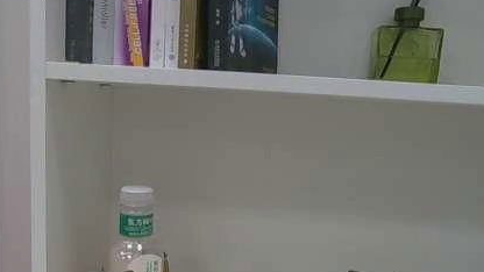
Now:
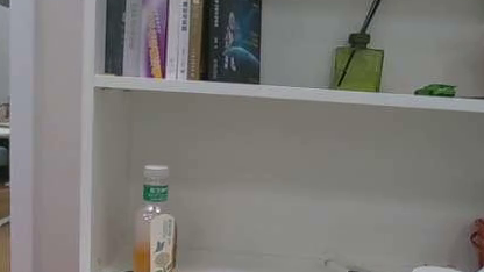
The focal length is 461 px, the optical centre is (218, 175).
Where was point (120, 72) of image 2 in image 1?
[88, 59]
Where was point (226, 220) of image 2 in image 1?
[233, 250]
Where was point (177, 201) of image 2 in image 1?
[171, 226]
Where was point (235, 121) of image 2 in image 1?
[245, 124]
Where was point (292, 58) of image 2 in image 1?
[319, 42]
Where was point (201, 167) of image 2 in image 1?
[202, 184]
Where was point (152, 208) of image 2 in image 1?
[132, 245]
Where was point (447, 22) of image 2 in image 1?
out of view
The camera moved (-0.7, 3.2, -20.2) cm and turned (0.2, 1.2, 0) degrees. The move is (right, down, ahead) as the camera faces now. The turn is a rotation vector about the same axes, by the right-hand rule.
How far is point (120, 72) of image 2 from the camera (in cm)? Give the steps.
Match in image 1: (88, 59)
Lens distortion: small
Corrected for the turn = (88, 59) rotated by (-0.2, -1.2, 0) degrees = (78, 60)
Shift in x = 78 - 120 = -42 px
Pixels from centre = 78 - 218 = -140 px
Depth = (focal length * move right - pixels from centre * move ahead) / shift = (461 * (-0.7) - (-140) * (-20.2)) / (-42) = (-322.7 - 2828) / (-42) = -3150.7 / (-42) = 75.0 cm
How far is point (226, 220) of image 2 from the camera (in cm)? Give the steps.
Match in image 1: (233, 250)
Lens distortion: small
Corrected for the turn = (233, 250) rotated by (-0.2, -1.2, 0) degrees = (223, 252)
Shift in y = 252 - 220 = 32 px
Pixels from centre = 252 - 175 = 77 px
Depth = (focal length * move down - pixels from centre * move ahead) / shift = (461 * 3.2 - 77 * (-20.2)) / 32 = (1475.2 - (-1555.4)) / 32 = 3030.6 / 32 = 94.7 cm
